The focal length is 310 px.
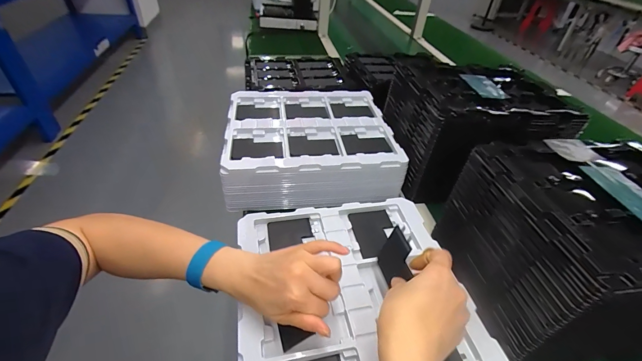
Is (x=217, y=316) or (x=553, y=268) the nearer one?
(x=553, y=268)

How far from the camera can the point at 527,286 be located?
0.339 meters

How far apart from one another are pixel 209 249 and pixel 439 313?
251mm

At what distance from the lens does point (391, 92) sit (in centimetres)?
66.2

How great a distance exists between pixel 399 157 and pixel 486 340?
0.301 m

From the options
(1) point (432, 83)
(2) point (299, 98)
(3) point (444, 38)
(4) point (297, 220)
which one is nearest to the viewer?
(4) point (297, 220)

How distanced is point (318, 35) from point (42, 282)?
1290 mm

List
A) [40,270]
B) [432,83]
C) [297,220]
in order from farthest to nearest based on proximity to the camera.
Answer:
[432,83]
[297,220]
[40,270]

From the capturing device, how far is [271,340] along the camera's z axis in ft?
1.116

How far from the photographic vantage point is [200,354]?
2.665ft

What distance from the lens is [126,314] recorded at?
2.578 ft

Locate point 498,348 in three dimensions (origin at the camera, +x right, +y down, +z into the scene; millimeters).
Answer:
(193, 183, 336)

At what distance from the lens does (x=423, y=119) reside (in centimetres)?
53.1

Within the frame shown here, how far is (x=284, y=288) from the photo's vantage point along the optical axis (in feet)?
1.122

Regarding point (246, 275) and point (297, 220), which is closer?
point (246, 275)

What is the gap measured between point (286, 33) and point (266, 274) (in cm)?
125.9

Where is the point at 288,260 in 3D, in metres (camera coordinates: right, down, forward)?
(-0.036, 0.089, 0.341)

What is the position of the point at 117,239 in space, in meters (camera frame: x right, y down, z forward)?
(-0.237, 0.068, 0.359)

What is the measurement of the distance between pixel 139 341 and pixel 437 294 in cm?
83.2

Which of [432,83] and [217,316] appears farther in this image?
[217,316]

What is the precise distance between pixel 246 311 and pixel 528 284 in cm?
31.2

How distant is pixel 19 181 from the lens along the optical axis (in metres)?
1.997

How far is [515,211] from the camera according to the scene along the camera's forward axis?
358 mm
